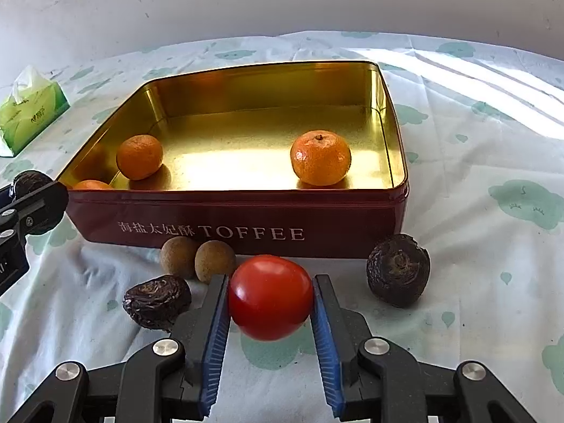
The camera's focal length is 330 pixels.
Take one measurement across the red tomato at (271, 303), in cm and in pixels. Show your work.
Actual size ≈ 3.0 cm
Edges: (271, 255), (271, 341)
Size in the image = 341 - 255 = 86 px
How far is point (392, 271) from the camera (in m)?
0.153
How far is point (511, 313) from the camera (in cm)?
13.6
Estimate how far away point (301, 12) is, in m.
0.592
